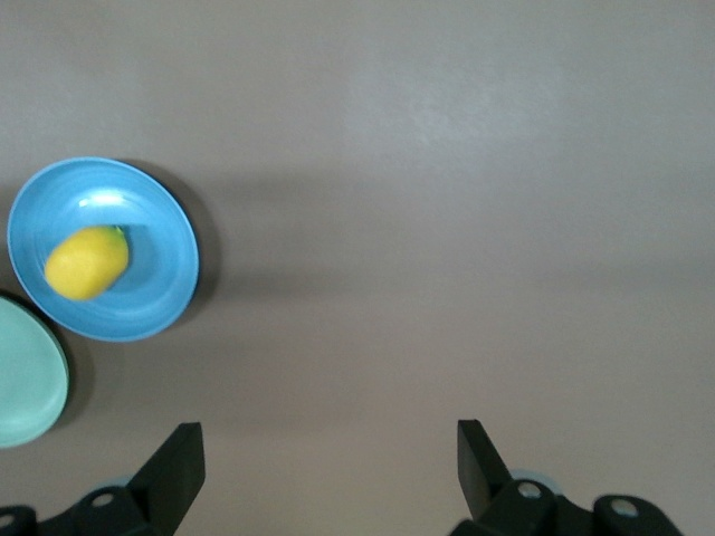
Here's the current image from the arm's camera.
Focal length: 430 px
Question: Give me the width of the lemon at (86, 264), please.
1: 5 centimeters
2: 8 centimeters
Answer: 2

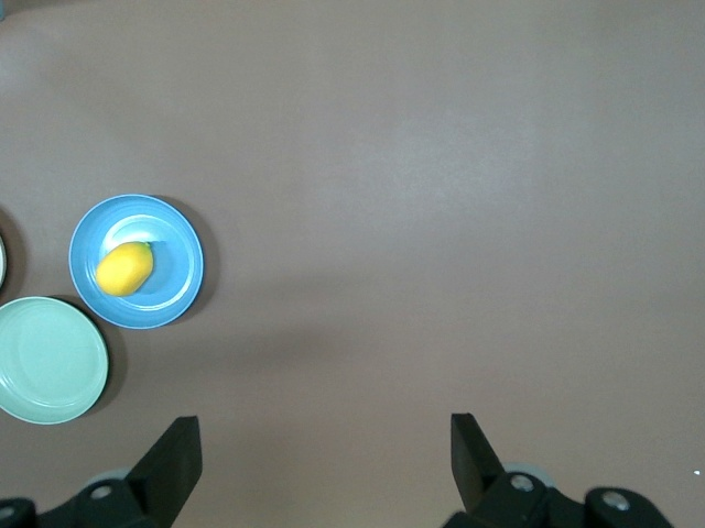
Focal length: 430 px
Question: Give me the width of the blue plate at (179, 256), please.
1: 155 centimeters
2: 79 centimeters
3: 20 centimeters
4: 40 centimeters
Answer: 3

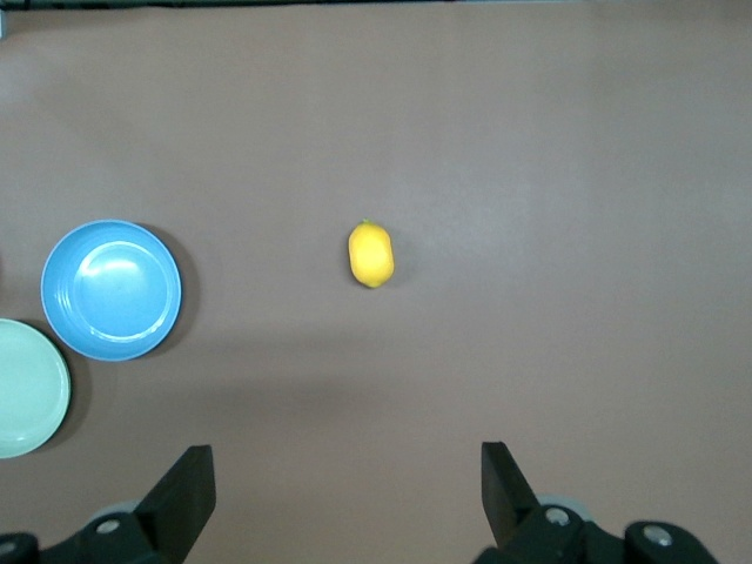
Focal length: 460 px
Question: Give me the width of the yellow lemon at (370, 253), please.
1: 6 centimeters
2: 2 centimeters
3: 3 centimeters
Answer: 1

